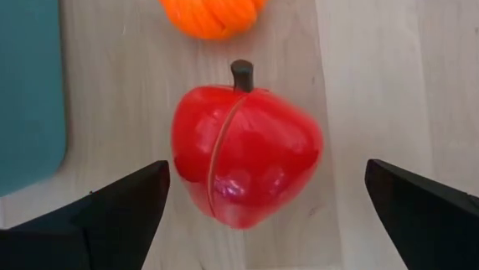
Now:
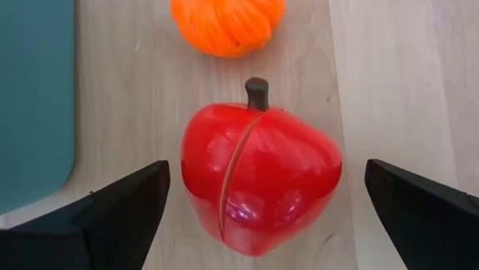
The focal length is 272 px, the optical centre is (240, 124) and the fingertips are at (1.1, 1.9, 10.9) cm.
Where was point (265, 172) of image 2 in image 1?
[250, 150]
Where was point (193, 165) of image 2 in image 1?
[183, 145]
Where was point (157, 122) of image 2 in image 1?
[148, 103]
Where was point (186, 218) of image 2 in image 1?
[178, 197]
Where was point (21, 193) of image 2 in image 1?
[16, 178]
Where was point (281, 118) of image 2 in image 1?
[265, 99]
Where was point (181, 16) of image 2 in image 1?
out of view
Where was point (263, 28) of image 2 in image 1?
[248, 11]
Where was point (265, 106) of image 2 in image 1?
[250, 87]
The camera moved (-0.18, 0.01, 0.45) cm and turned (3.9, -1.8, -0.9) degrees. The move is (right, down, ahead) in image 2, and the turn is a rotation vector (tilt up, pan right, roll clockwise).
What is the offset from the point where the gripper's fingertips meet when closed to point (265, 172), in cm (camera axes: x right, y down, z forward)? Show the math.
In image 1: (250, 150)
Lens distortion: small
Without the rotation = (250, 150) rotated by (-3.9, 1.8, 0.9) degrees = (258, 169)
Parallax in x = 258 - 265 = -7 px, too small to triangulate
Depth ≈ 8.0 cm
Right of the camera = (x - centre x) × depth / focal length = (265 - 240) × 8.0 / 272 = 0.7 cm
Down from the camera = (y - centre y) × depth / focal length = (172 - 124) × 8.0 / 272 = 1.4 cm
From the fingertips = (right, down, depth) - fingertips = (0.7, 1.4, 8.0) - (1.1, 1.9, 10.9) = (-0.4, -0.5, -2.9) cm
Between the fingers? maybe
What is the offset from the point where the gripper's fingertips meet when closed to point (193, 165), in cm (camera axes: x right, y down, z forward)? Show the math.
In image 1: (183, 145)
Lens distortion: small
Without the rotation = (183, 145) rotated by (-3.9, 1.8, 0.9) degrees = (191, 163)
Parallax in x = 191 - 193 = -2 px, too small to triangulate
Depth ≈ 8.9 cm
Right of the camera = (x - centre x) × depth / focal length = (193 - 240) × 8.9 / 272 = -1.5 cm
Down from the camera = (y - centre y) × depth / focal length = (165 - 124) × 8.9 / 272 = 1.3 cm
From the fingertips = (right, down, depth) - fingertips = (-1.5, 1.3, 8.9) - (1.1, 1.9, 10.9) = (-2.6, -0.6, -2.0) cm
Between the fingers? maybe
